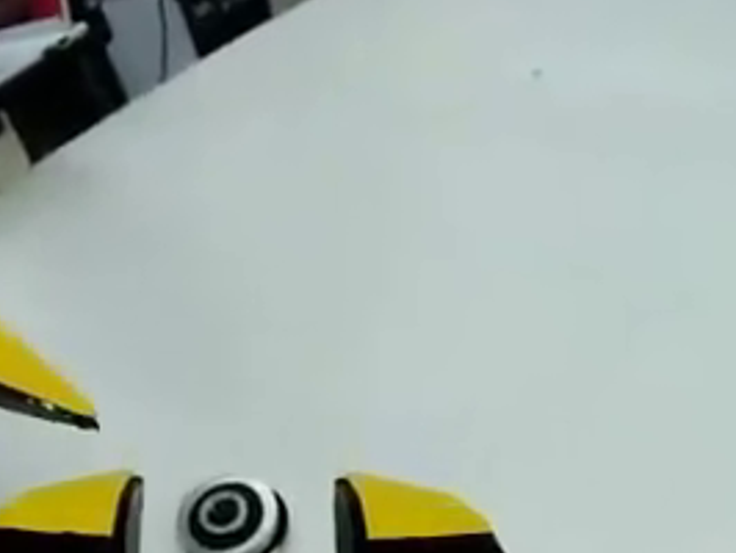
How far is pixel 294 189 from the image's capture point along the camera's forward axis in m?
0.432

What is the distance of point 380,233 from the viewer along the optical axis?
0.372 metres

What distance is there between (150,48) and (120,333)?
2032 millimetres

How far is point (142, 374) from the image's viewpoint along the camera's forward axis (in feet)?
1.004

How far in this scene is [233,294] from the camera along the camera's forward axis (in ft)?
1.145

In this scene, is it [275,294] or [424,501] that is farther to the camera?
[275,294]

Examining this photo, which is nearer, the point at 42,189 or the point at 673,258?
the point at 673,258

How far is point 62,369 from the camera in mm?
318

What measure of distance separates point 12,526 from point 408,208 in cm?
33.1

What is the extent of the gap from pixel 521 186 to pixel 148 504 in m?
0.294

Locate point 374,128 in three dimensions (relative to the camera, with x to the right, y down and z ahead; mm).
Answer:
(8, -124, 486)

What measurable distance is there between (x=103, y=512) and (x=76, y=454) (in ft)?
0.685

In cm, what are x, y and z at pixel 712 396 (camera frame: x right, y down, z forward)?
(15.9, 5.9, 23.1)

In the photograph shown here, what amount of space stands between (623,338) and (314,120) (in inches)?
13.95

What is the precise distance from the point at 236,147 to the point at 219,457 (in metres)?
0.328

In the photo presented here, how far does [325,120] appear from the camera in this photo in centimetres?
51.8

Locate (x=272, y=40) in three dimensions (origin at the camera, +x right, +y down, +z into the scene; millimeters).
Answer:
(-128, -333, 770)

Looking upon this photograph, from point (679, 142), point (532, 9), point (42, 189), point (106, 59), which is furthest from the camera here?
point (106, 59)

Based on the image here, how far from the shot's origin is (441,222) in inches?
14.50

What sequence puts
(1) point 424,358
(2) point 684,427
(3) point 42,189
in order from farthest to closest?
(3) point 42,189
(1) point 424,358
(2) point 684,427

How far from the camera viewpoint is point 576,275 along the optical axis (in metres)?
0.309

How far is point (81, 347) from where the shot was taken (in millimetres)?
330

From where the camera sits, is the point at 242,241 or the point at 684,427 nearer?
the point at 684,427
